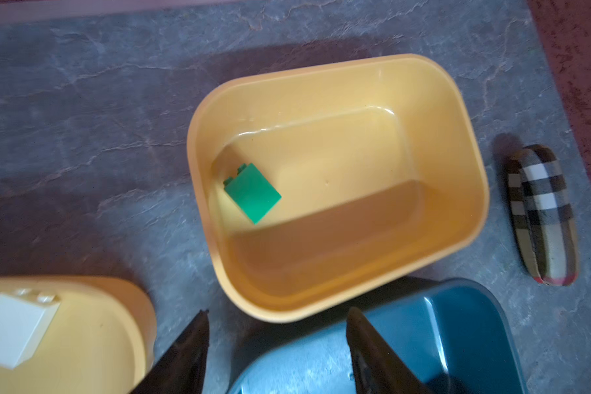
Only counting the approach direction, the green lego at pixel x=252, y=193 is forward of the fingertip plane by 10 cm.
The side offset from the fingertips to the green lego at pixel x=252, y=193 works out to 2 cm left.
